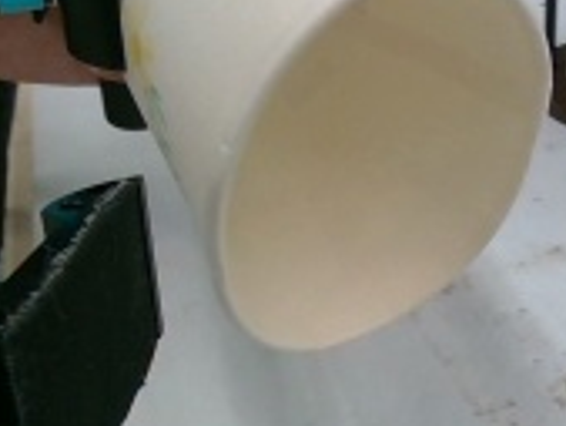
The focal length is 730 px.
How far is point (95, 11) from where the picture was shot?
0.139 meters

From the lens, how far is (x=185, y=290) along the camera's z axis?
306 millimetres

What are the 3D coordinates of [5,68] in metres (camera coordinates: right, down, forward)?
(-0.101, -0.053, 0.284)

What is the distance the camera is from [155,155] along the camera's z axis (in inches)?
15.89

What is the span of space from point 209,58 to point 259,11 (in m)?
0.011

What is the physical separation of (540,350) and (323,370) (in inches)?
3.07

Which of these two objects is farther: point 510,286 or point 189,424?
point 510,286

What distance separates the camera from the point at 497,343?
0.255m

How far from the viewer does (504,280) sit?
28.2cm

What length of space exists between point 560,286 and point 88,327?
0.228 meters

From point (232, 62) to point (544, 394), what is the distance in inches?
6.98

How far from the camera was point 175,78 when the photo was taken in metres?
0.120

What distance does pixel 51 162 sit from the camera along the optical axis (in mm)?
411

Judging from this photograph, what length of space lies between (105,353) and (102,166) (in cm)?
31.9

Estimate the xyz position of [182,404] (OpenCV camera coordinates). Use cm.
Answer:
(-3.5, 6.7, 25.5)

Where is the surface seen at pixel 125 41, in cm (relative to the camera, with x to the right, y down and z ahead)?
(-2.8, -3.1, 13.9)

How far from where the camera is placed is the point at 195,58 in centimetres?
11.5

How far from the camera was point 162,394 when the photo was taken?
26.1 cm
